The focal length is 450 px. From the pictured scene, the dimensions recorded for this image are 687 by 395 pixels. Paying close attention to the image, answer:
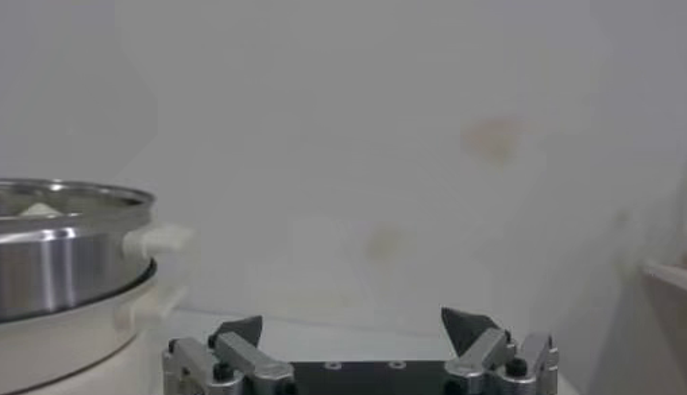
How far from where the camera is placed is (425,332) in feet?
2.33

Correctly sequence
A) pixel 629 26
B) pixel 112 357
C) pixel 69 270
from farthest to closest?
pixel 629 26, pixel 112 357, pixel 69 270

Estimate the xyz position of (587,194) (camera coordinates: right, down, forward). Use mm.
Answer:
(370, -3, 679)

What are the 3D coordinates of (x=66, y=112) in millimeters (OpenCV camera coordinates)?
(-450, -138, 715)

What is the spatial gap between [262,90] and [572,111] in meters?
0.47

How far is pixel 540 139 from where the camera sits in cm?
67.5

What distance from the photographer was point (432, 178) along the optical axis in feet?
2.26

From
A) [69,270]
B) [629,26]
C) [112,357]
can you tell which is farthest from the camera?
[629,26]

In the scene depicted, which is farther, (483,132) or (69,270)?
(483,132)

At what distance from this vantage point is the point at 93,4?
0.70 meters

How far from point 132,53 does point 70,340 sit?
516 mm

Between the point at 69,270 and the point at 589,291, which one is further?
the point at 589,291

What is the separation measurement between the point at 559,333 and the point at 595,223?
183 millimetres

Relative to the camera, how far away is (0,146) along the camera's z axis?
28.46 inches

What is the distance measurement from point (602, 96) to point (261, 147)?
0.52m

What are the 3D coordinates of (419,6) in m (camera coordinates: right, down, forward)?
(0.111, -0.283, 0.672)

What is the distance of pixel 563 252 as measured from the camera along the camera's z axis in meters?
0.69

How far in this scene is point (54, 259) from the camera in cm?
32.4

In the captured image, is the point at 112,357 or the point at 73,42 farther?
the point at 73,42

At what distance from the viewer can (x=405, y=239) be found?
70.0cm

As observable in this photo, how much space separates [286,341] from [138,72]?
482mm

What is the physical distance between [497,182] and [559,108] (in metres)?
0.14

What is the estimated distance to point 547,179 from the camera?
68.0cm
